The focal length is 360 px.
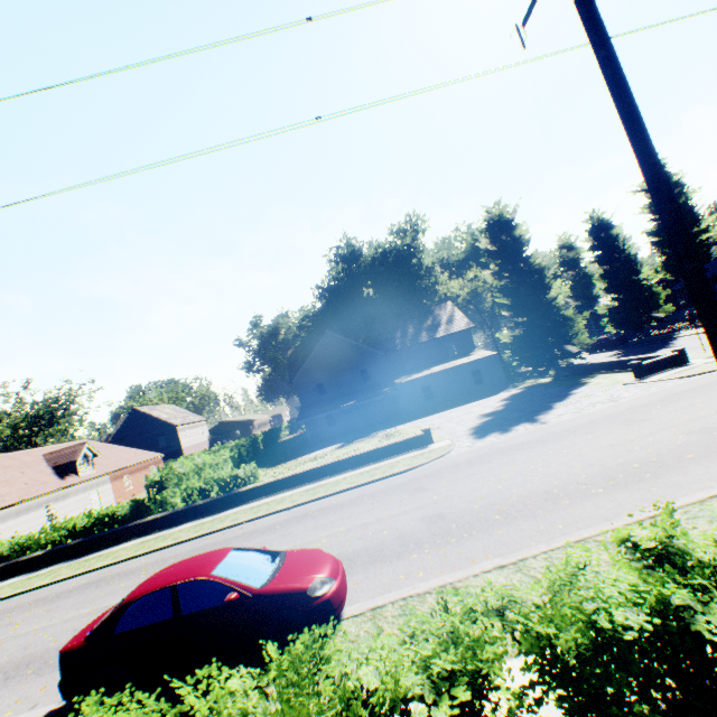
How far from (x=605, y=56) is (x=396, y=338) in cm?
3617

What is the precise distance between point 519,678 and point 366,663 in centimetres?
242

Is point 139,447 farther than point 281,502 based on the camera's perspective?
Yes

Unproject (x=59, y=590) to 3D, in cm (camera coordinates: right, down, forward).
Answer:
(-1134, 883, 1362)

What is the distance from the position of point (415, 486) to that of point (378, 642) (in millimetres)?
10217

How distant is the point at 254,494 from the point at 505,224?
27.7 m

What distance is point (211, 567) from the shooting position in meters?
6.59

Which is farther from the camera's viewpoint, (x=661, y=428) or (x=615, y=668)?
(x=661, y=428)

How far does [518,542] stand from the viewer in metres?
7.32

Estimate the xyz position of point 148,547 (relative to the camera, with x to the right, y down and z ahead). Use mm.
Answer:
(-9132, 8207, 15586)

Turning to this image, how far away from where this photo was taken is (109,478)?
37000 millimetres

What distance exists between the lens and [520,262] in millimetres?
29984

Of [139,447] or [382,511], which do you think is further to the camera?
[139,447]

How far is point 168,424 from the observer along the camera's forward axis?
53.4 meters

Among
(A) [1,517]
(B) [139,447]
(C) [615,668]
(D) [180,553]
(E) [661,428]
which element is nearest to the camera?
(C) [615,668]

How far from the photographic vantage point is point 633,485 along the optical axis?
8180mm

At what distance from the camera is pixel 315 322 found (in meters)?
55.7

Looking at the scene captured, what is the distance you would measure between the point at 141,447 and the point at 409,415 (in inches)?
1665

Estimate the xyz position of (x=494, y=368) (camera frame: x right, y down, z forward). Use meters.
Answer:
(13.06, 0.91, 34.41)

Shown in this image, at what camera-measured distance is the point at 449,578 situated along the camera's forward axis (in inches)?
260

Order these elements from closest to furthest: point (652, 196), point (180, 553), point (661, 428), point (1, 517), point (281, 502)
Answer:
point (652, 196) < point (661, 428) < point (180, 553) < point (281, 502) < point (1, 517)

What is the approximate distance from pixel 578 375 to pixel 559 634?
29.4 m

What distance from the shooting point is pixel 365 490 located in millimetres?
14484
